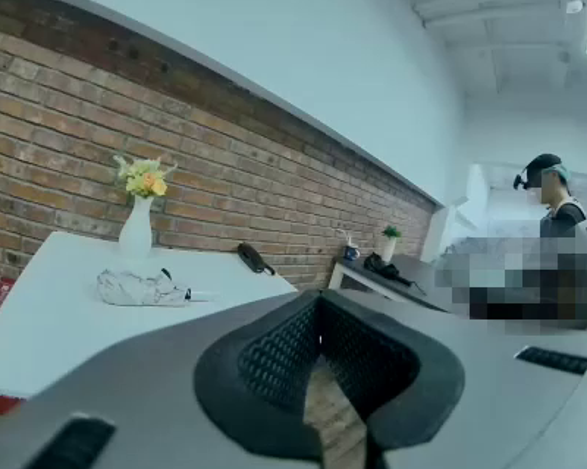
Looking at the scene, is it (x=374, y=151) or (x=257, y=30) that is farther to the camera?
(x=374, y=151)

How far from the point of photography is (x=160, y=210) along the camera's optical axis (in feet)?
2.423

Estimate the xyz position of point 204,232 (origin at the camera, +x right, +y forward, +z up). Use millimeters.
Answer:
(-351, 866, 1)

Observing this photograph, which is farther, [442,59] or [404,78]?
[442,59]

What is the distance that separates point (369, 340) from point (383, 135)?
4.412 ft

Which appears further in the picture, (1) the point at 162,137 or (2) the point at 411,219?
(2) the point at 411,219

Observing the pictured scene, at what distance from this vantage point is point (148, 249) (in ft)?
2.201

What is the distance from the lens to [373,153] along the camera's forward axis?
1148 mm

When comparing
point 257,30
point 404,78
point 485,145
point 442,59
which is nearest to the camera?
point 257,30

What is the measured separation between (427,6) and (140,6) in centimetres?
188.0

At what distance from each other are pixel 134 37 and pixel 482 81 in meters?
3.315

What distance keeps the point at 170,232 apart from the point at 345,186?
3.152 feet

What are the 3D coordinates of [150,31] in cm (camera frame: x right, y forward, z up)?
(-43.8, 41.6, 55.2)

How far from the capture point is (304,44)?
67.6 centimetres

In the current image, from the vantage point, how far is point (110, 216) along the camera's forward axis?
640 mm

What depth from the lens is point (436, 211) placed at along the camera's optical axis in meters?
2.472

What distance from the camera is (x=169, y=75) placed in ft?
1.900

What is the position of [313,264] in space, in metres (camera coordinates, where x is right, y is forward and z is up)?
(0.115, 1.323, -0.179)

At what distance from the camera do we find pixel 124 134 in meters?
0.578

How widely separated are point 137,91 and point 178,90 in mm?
138

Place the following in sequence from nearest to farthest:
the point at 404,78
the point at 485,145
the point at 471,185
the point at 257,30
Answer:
1. the point at 257,30
2. the point at 404,78
3. the point at 485,145
4. the point at 471,185

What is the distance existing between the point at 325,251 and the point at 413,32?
172.0cm

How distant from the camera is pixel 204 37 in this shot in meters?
0.487
